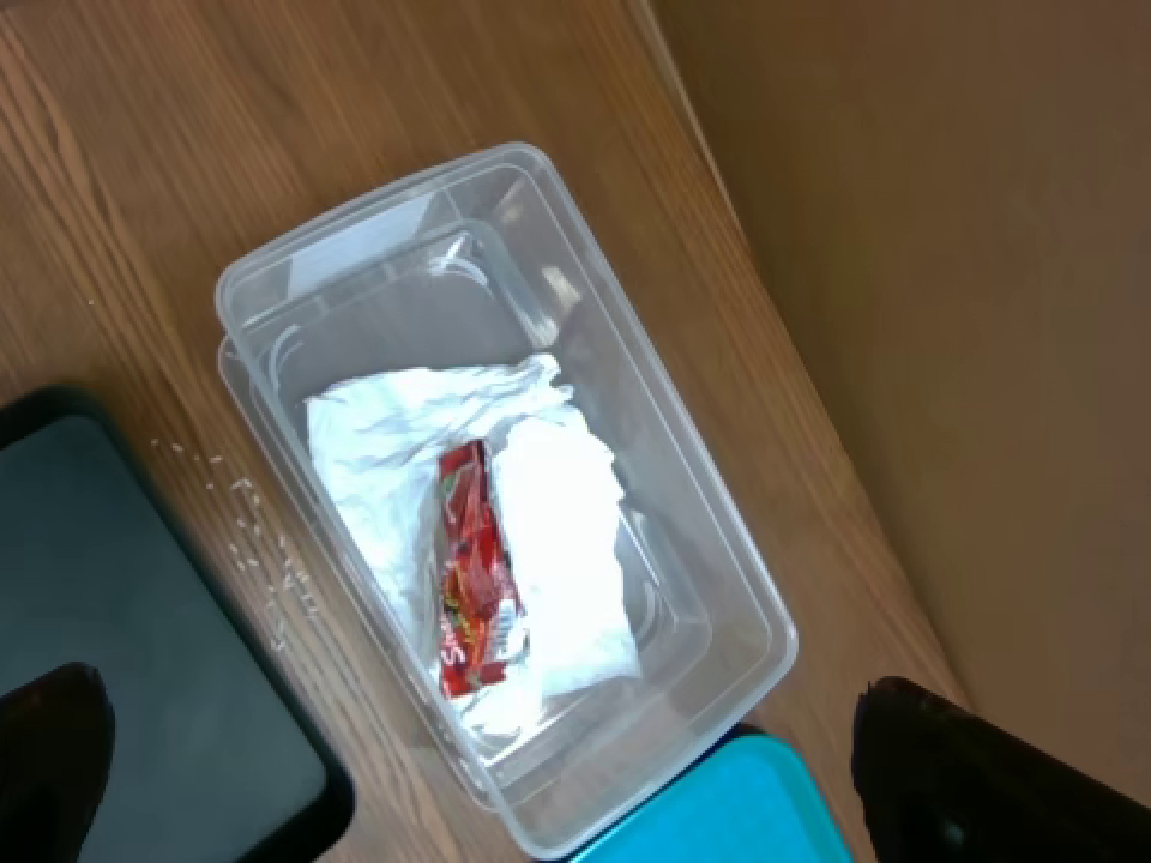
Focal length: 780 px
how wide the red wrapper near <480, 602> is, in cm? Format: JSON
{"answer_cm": 3.8}

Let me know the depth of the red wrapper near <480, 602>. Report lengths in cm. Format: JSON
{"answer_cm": 41.3}

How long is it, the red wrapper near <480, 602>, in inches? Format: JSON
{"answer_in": 5.1}

